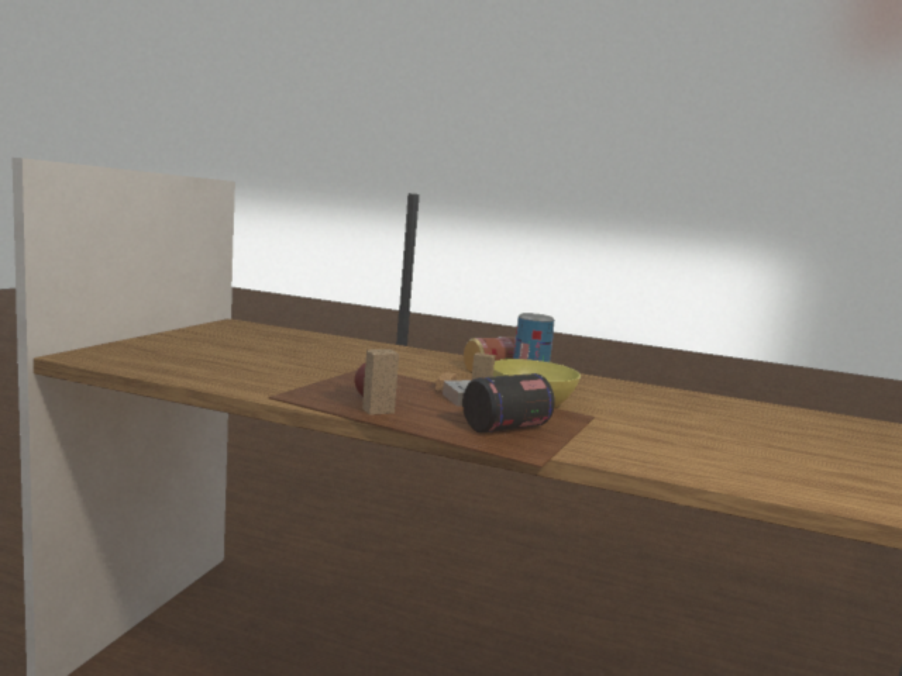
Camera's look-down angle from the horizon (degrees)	11
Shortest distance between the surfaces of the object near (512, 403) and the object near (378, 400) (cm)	9.6
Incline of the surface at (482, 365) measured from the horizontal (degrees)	89
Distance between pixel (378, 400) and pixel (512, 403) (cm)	18.9
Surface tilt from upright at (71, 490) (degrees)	0
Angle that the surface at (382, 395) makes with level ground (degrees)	90
